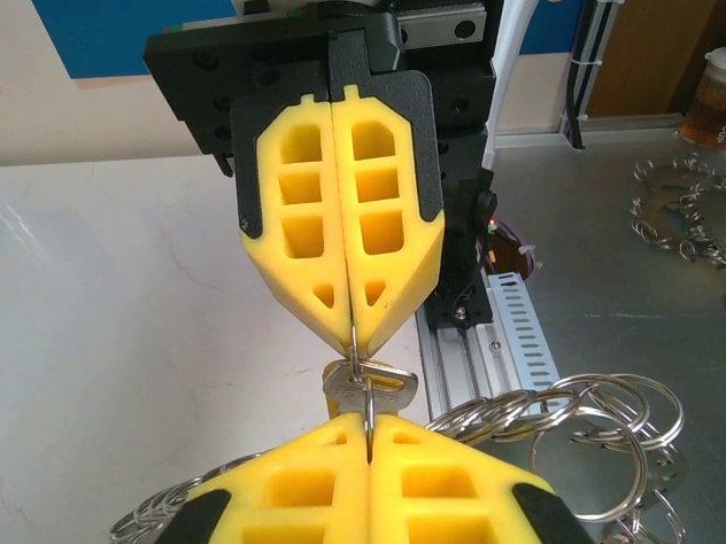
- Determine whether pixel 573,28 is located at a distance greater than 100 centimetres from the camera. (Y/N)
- N
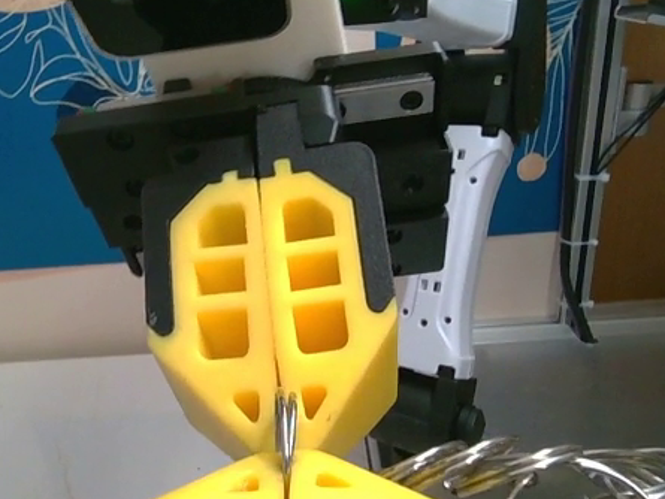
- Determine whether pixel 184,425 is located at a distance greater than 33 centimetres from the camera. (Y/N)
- Y
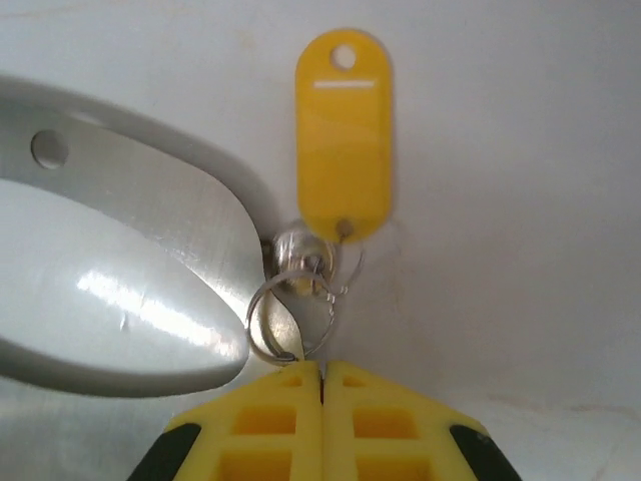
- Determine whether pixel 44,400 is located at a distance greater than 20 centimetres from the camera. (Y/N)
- N
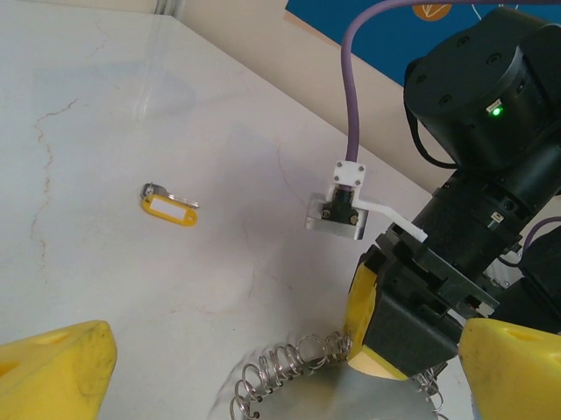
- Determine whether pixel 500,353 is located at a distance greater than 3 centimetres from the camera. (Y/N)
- Y
